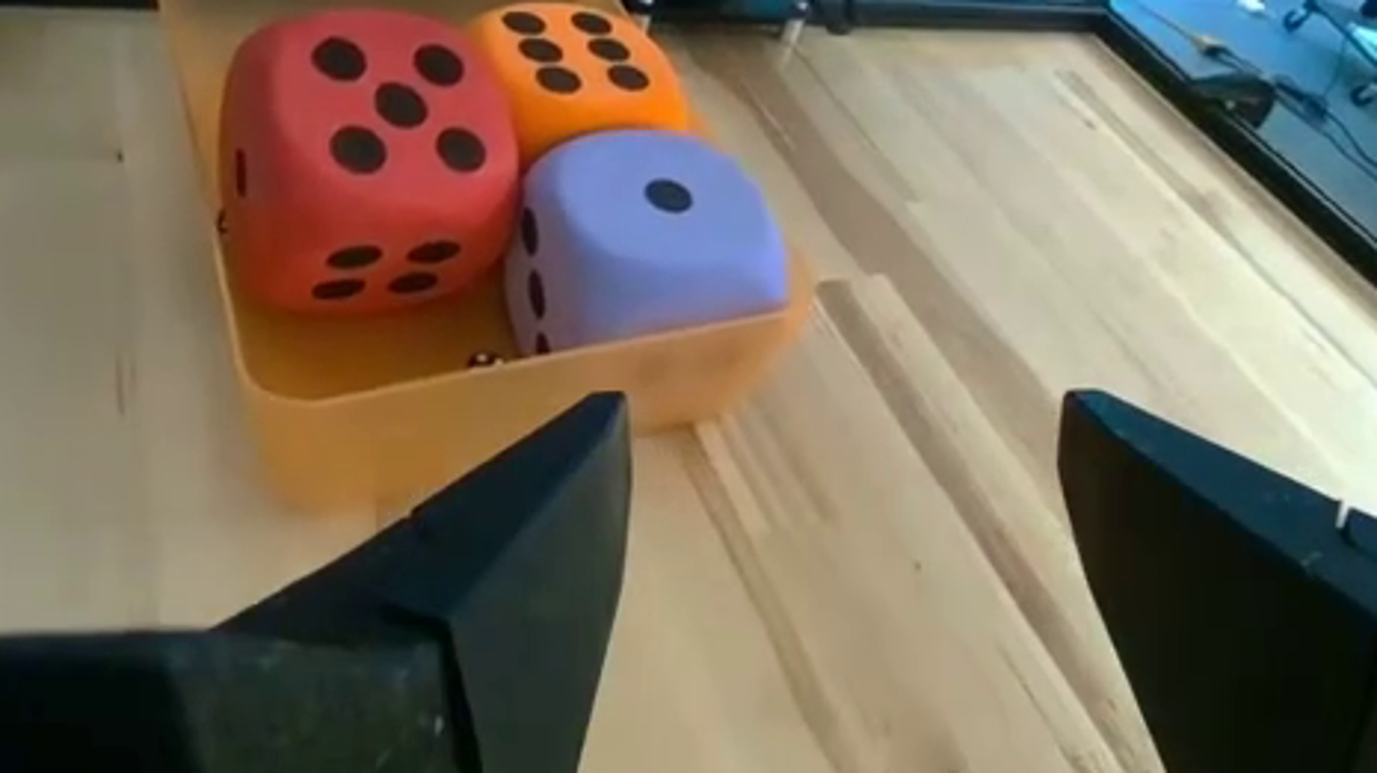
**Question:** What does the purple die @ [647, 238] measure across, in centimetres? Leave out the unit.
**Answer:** 9.5

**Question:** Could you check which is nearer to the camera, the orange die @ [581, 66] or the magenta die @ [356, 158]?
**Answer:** magenta die

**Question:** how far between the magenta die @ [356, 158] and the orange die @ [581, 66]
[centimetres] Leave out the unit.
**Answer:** 9.7

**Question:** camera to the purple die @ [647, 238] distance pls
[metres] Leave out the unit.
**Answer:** 0.309

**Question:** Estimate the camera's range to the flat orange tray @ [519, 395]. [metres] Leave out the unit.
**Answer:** 0.286

